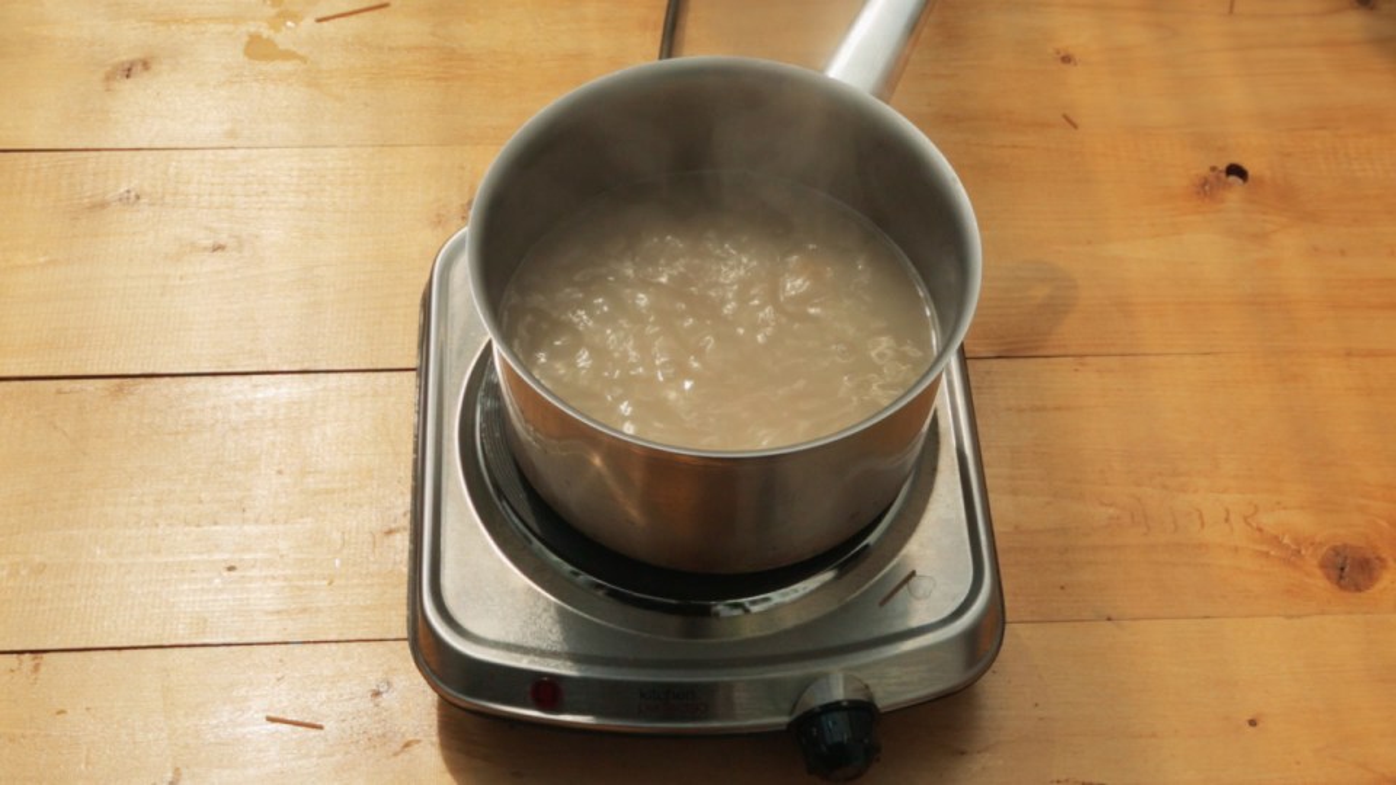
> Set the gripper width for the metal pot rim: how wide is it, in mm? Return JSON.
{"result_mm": 174}
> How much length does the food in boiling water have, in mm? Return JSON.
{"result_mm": 156}
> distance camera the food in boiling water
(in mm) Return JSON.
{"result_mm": 768}
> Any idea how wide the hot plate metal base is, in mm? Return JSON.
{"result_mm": 208}
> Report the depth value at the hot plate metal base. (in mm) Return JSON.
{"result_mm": 729}
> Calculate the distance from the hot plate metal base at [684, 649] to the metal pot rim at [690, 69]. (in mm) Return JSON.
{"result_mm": 203}
